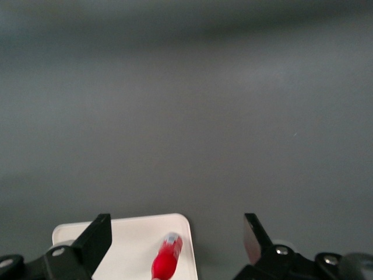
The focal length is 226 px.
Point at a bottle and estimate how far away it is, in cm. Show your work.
Pixel: (166, 260)
Edges: (157, 254), (178, 261)
Size in pixels = √((178 − 157)² + (261 − 254)²) = 22 px
Physical size ≈ 4.8 cm
Depth = focal length × physical size ÷ size in pixels = 226 × 4.8 ÷ 22 = 49.3 cm
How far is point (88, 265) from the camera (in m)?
0.111
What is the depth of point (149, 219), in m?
0.583
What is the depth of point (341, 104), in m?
0.521
